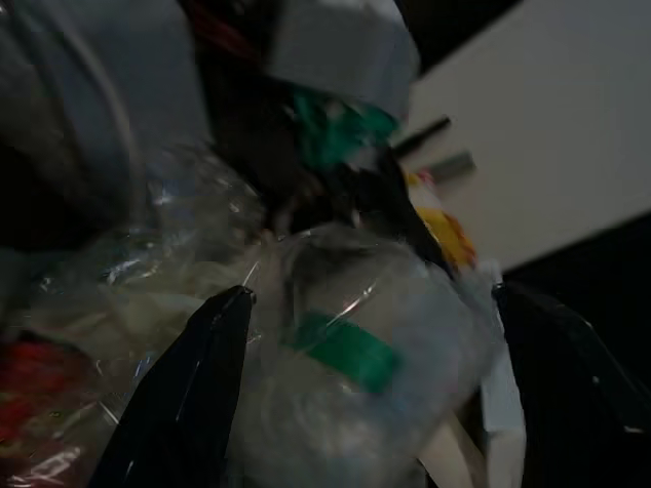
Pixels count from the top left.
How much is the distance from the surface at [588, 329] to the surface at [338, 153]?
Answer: 10.3 centimetres
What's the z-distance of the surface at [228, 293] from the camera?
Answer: 10.0 centimetres
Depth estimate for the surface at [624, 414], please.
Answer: 6.4 centimetres
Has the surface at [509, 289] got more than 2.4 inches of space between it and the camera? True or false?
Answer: True
